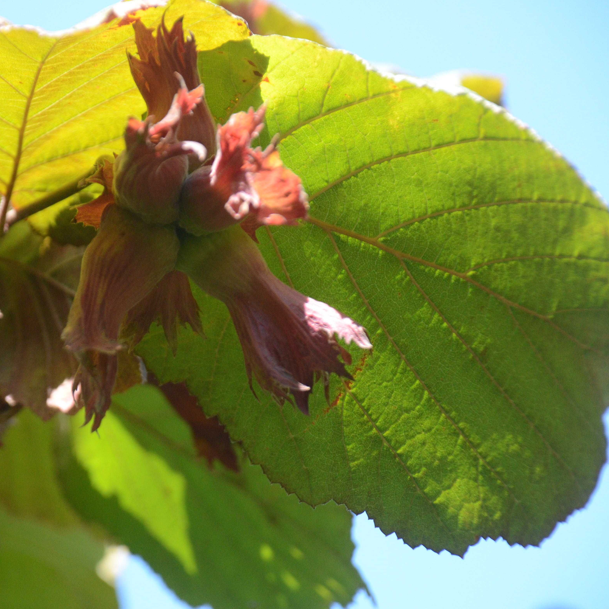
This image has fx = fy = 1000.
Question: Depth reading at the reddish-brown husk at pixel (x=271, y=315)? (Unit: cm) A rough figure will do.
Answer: 16 cm

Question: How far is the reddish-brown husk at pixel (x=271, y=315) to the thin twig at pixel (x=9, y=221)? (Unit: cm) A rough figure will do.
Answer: 8 cm

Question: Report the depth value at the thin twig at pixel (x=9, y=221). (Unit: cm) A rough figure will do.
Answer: 22 cm

